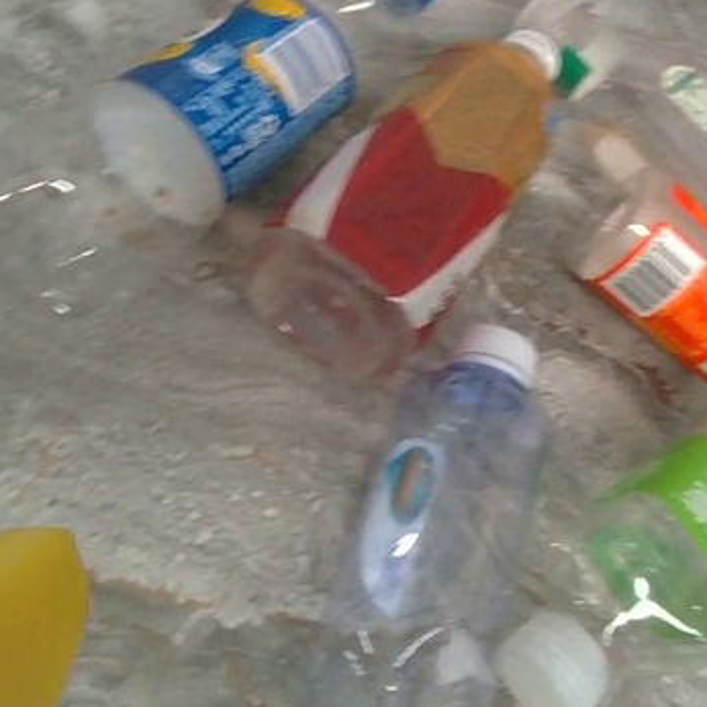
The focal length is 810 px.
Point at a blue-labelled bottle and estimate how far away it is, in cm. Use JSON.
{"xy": [397, 685], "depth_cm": 25.8}
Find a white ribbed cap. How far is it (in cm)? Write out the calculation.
Pixel: (550, 661)
Edges: (521, 704), (590, 635)
Size in pixels = sqrt((590 - 521)^2 + (704 - 635)^2) = 98 px
Actual size: about 3.1 cm
Depth = focal length * actual size / size in pixels = 810 * 3.1 / 98 = 25.6 cm
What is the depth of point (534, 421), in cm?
27.6
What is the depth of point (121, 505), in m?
0.248
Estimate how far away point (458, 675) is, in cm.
26.7
